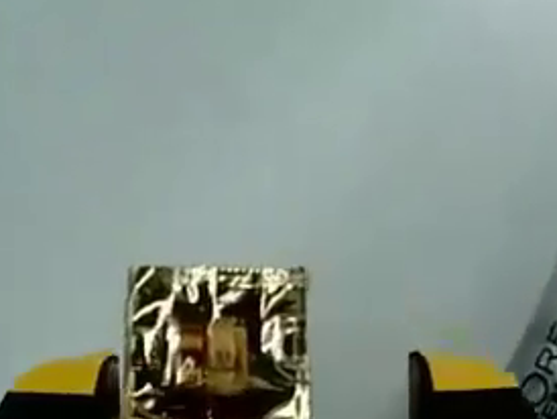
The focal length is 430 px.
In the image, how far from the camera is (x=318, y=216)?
0.505 ft

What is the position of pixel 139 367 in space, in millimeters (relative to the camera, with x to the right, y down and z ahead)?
(-43, 51, 126)

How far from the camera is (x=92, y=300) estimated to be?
0.466 ft

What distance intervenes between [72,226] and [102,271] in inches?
0.92

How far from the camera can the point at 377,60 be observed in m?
0.18

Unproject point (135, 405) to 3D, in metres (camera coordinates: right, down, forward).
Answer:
(-0.044, 0.063, 0.121)

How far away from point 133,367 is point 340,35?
165mm

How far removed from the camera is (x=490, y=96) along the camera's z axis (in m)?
0.17

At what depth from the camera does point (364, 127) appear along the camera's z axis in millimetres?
169

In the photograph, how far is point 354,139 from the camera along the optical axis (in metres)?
0.17

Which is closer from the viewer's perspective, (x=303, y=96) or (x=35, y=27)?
(x=303, y=96)

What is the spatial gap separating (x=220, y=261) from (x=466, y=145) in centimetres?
10.8

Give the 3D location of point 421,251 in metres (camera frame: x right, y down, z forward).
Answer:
(0.051, 0.015, 0.148)

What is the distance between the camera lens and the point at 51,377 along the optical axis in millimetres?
85

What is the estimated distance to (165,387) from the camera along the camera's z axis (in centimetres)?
12.3

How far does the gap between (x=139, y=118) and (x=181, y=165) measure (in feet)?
0.10

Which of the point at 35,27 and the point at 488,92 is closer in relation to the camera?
the point at 488,92

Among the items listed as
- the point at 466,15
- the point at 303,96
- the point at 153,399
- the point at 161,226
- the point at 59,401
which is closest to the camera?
the point at 59,401

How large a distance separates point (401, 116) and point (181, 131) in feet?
0.30

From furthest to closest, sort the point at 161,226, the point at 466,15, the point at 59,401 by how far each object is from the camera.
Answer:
the point at 466,15 > the point at 161,226 > the point at 59,401

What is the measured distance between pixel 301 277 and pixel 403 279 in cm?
3.6

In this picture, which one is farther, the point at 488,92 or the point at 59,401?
the point at 488,92

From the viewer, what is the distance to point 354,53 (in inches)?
7.25
